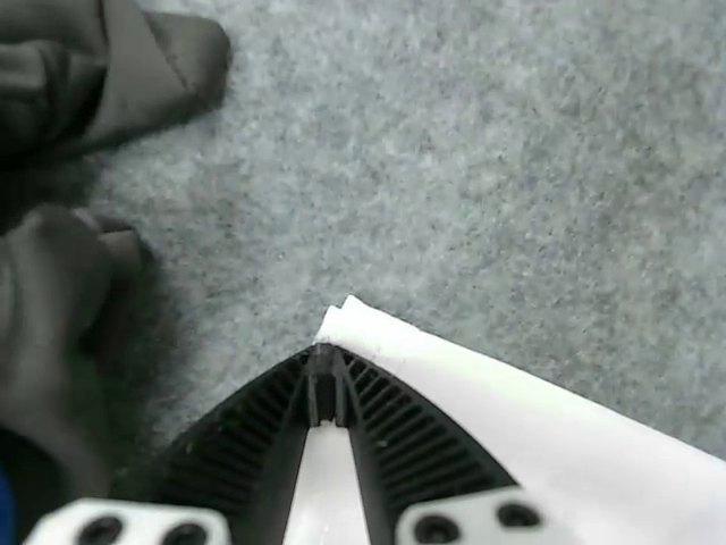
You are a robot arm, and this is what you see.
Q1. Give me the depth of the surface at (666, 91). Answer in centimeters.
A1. 12.4 cm

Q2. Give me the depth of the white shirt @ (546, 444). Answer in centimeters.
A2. 12.9 cm

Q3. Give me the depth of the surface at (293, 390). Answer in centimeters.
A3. 10.9 cm

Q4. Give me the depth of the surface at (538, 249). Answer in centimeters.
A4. 12.6 cm

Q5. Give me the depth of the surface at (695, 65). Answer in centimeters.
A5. 12.4 cm

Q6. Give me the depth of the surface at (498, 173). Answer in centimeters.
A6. 12.3 cm

